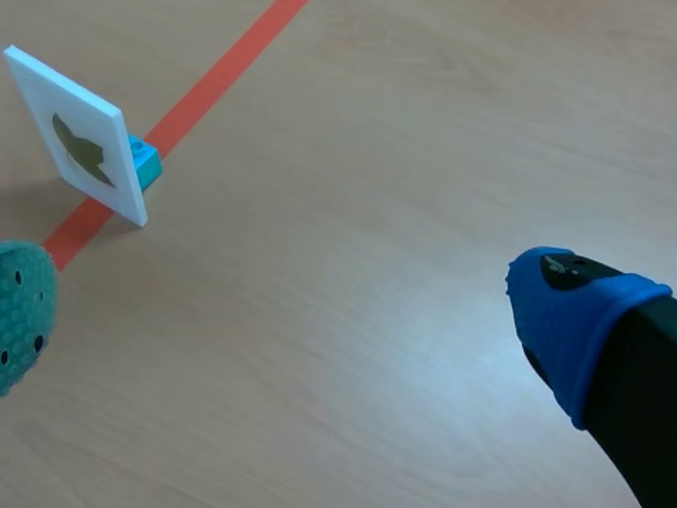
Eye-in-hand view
The spot at pixel [354, 140] and the card at pixel [78, 137]: distance in inches?
Answer:
6.4
How far is the spot at pixel [113, 60] from me, looking through this camera in inches?
Answer:
14.7
how far is it the spot at pixel [615, 309] to the spot at pixel [113, 60]
Measure in inches.
Answer:
14.9
Give the depth of the card at pixel [78, 137] relative to the camera. Measure in inches.
Answer:
10.7
